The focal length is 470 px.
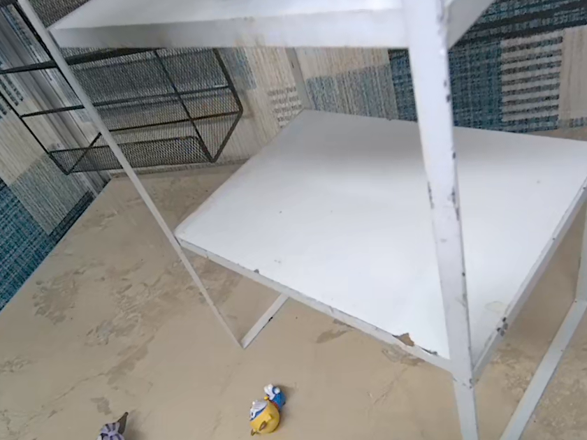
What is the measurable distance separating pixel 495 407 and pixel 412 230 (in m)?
0.174

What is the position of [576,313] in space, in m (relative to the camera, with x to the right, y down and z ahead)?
(0.257, 0.080, 0.421)

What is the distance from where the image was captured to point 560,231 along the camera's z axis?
0.960ft

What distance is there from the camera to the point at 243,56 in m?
0.758

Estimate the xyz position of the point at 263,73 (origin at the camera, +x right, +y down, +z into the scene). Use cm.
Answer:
(-4.7, -20.6, 76.5)

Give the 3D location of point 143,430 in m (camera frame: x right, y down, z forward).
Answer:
(-0.161, 0.212, 0.485)

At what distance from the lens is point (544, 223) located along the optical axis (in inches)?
11.71

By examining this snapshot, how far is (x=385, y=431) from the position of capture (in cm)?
39.9

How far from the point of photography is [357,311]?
29.4 centimetres

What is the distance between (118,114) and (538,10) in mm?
681

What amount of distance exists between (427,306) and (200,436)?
0.963 feet

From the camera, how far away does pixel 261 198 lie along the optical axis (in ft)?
1.405

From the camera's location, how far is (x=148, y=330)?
1.983ft

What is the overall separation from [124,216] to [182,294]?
27.9cm

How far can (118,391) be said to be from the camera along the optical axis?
21.21 inches

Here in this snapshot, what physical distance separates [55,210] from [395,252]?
81.8 centimetres

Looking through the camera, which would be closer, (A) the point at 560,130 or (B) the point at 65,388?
(B) the point at 65,388

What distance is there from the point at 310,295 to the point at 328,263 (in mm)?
29

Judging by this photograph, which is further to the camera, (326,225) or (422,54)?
(326,225)

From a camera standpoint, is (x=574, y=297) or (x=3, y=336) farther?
(x=3, y=336)

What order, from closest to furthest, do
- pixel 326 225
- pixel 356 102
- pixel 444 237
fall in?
pixel 444 237
pixel 326 225
pixel 356 102

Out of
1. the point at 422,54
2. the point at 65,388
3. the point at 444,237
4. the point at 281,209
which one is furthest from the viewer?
the point at 65,388

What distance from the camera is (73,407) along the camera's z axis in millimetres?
545
